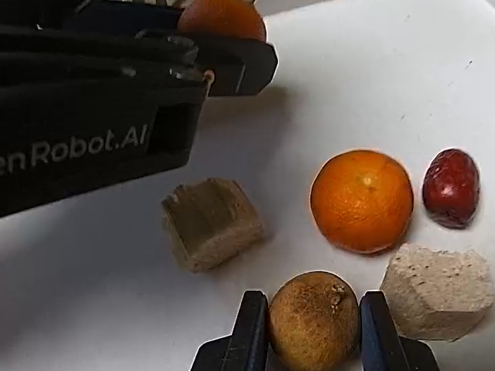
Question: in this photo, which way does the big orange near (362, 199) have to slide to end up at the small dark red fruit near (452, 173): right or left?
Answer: Right.

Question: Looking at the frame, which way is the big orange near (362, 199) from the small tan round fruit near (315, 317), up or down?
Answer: Up.

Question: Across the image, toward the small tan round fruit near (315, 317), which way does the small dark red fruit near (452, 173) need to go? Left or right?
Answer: Left.

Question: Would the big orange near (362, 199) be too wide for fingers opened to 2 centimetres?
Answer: Yep.

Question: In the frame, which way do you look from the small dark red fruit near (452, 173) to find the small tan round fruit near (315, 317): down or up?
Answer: Down.

